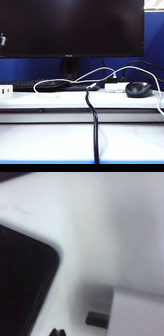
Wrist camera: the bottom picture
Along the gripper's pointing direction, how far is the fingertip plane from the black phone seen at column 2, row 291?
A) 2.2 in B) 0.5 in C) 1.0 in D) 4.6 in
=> A)
